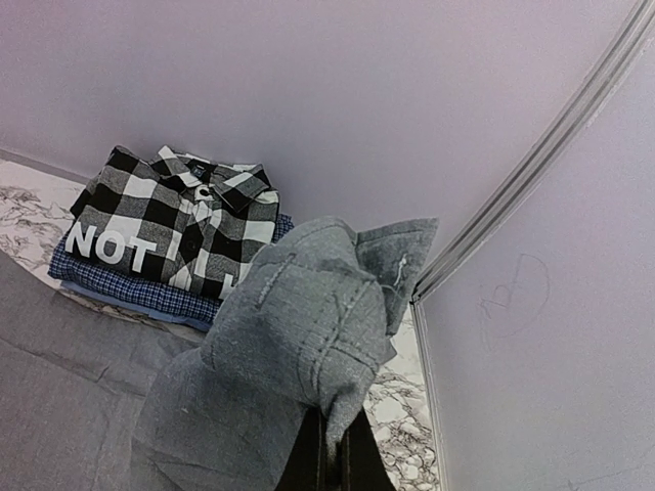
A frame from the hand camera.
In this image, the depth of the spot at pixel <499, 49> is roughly 38.8 cm.
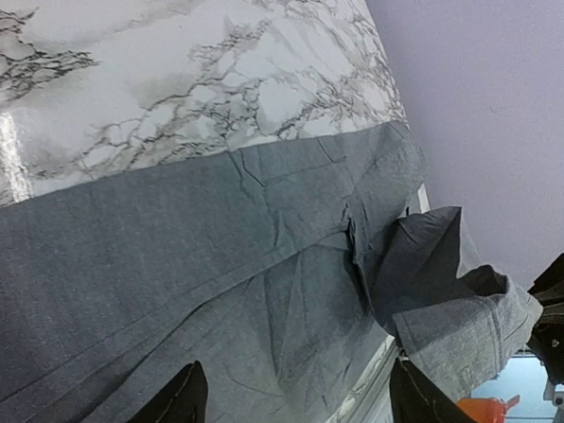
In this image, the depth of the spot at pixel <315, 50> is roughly 35.5 cm.
